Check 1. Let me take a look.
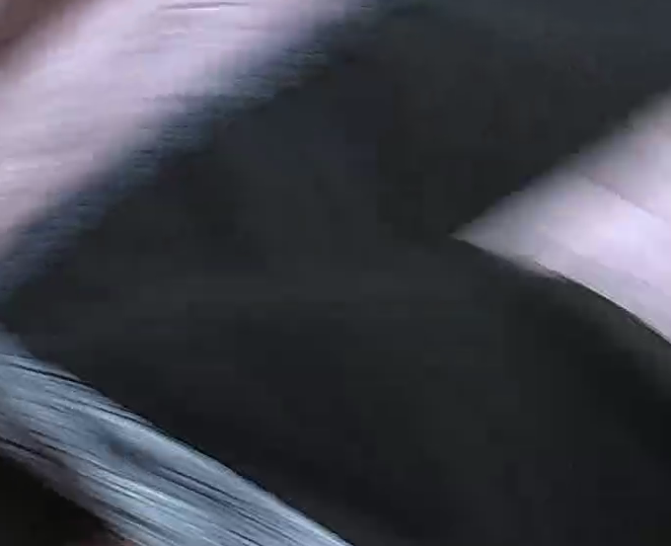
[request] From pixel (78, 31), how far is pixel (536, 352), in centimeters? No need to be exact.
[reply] 31 centimeters.
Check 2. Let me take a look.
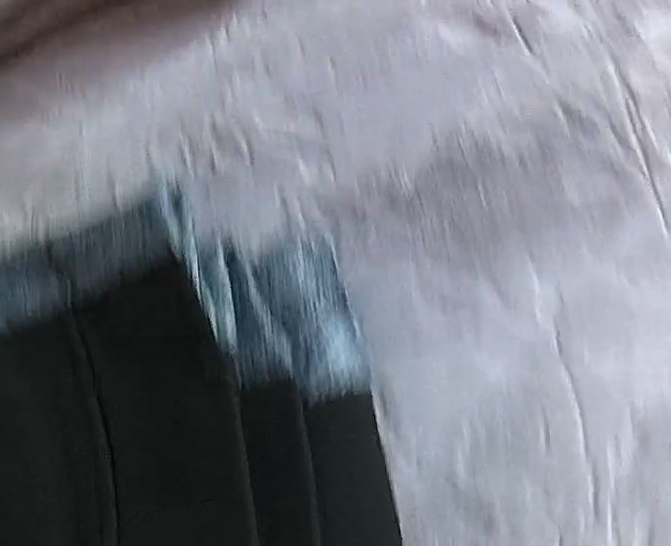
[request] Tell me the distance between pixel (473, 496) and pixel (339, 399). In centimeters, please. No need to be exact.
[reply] 5 centimeters.
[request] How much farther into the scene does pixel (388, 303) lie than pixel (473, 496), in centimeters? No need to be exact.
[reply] 3 centimeters.
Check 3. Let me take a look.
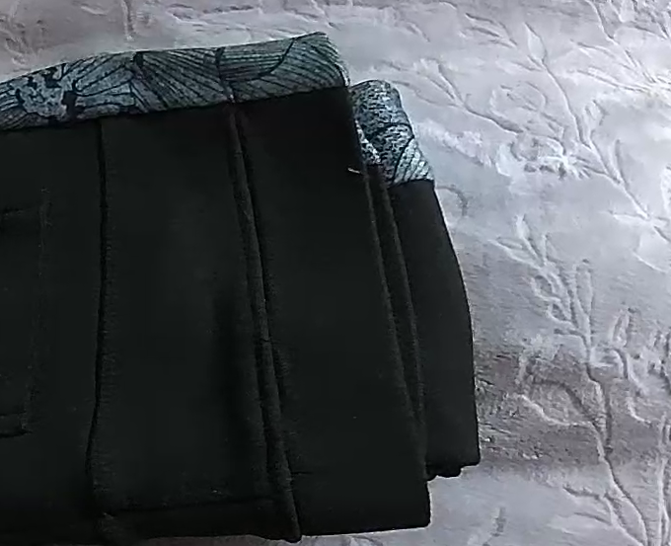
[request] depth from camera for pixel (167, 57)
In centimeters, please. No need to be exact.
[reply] 23 centimeters.
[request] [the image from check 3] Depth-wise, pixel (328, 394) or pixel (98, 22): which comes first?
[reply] Pixel (328, 394).
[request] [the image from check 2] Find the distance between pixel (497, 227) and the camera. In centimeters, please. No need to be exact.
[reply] 20 centimeters.
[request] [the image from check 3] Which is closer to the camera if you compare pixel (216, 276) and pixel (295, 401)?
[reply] Pixel (295, 401).
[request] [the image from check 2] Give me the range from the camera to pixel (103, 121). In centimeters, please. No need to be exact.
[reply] 25 centimeters.
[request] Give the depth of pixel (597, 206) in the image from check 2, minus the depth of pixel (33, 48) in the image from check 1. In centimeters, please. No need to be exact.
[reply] -15 centimeters.
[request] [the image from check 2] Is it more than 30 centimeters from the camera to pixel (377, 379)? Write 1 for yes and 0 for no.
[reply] 0
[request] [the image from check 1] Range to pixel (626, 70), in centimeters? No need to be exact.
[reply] 21 centimeters.
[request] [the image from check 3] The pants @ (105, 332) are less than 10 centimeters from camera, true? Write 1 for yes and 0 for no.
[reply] 0
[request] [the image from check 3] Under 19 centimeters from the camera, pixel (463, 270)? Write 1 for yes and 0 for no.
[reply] 0
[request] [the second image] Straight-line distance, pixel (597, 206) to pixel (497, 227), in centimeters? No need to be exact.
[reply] 4 centimeters.
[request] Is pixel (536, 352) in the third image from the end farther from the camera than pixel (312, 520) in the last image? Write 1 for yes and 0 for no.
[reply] 1
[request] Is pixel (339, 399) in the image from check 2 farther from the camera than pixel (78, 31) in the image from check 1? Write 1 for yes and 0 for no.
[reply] 0
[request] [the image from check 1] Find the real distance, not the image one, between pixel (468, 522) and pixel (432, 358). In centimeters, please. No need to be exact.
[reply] 5 centimeters.
